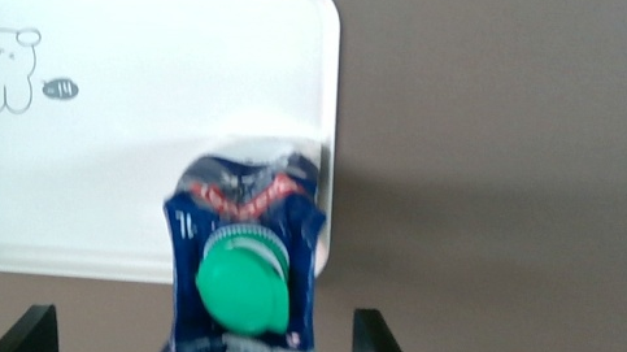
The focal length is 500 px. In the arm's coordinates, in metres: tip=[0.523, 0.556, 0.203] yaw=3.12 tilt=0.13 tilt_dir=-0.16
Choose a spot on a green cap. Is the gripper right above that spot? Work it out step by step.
Green cap: at (244, 266)
Spot straight below the gripper: (223, 288)
Offset right in the picture ≈ 0.008 m
Offset up in the picture ≈ 0.008 m
Picture right, in the arm's axes = (cos(yaw), sin(yaw)) = (cos(3.12), sin(3.12)) = (-1.000, 0.022)
Picture up, in the arm's axes = (-sin(yaw), cos(yaw)) = (-0.022, -1.000)
Move = offset right × picture right + offset up × picture up = 0.008 × (-1.000, 0.022) + 0.008 × (-0.022, -1.000) = (-0.008, -0.008) m
Target = tip + move = (0.523, 0.556) + (-0.008, -0.008) = (0.515, 0.548) m
Length of the move = √((-0.008)² + (-0.008)²) = 0.011 m
Lined up (within 0.02 m)? 0.011 < 0.02, so yes
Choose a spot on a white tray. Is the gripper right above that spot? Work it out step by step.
White tray: at (62, 137)
Spot straight below the gripper: (223, 288)
Offset right in the picture ≈ -0.147 m
Offset up in the picture ≈ 0.042 m
Picture right, in the arm's axes = (cos(yaw), sin(yaw)) = (cos(3.12), sin(3.12)) = (-1.000, 0.022)
Picture up, in the arm's axes = (-sin(yaw), cos(yaw)) = (-0.022, -1.000)
Move = offset right × picture right + offset up × picture up = -0.147 × (-1.000, 0.022) + 0.042 × (-0.022, -1.000) = (0.146, -0.045) m
Target = tip + move = (0.523, 0.556) + (0.146, -0.045) = (0.669, 0.511) m
Length of the move = √(0.146² + (-0.045)²) = 0.153 m
Lined up (within 0.02 m)? 0.153 ≥ 0.02, so no
